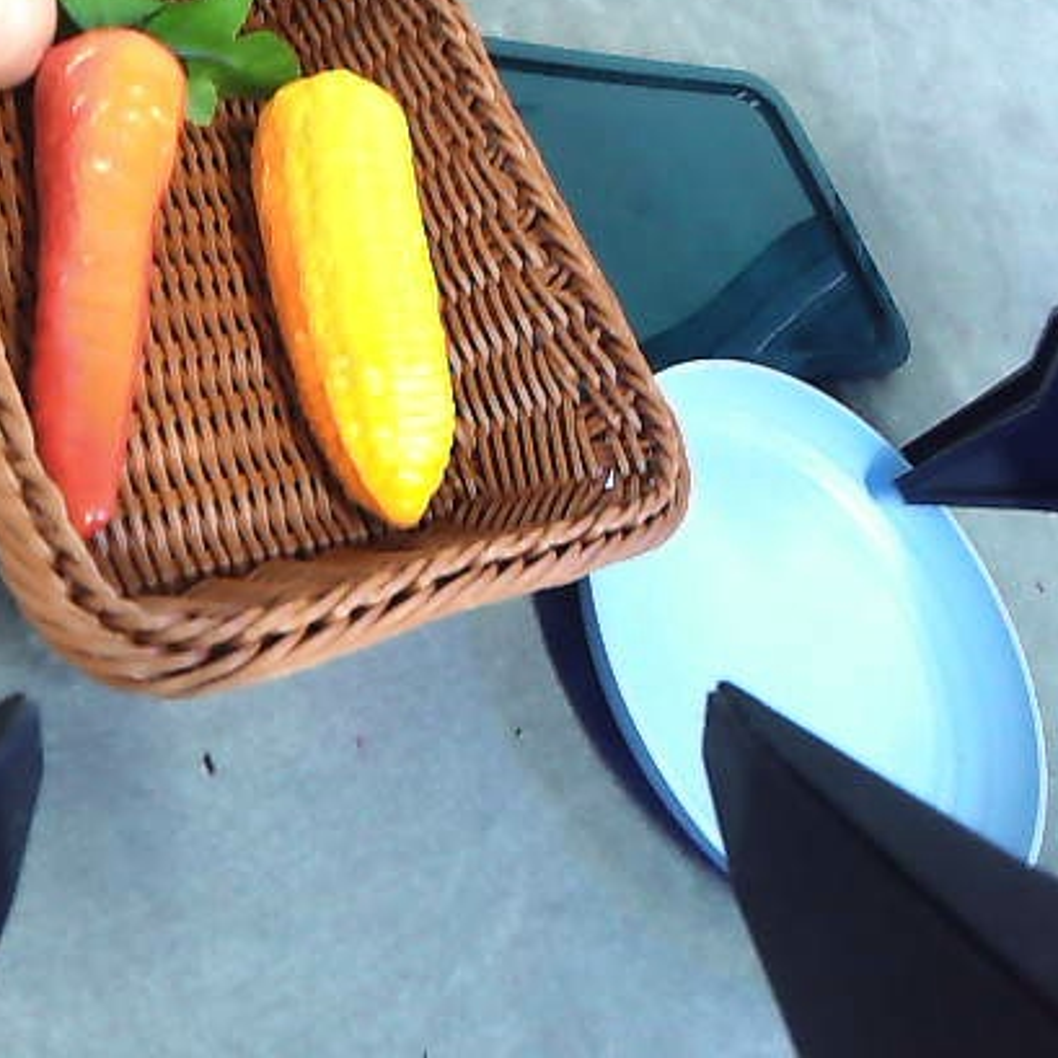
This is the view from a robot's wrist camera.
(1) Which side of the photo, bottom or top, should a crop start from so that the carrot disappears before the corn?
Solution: top
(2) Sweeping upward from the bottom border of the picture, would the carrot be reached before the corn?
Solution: no
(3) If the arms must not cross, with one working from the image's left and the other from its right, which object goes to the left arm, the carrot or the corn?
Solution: the carrot
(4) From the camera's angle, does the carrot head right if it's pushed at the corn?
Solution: yes
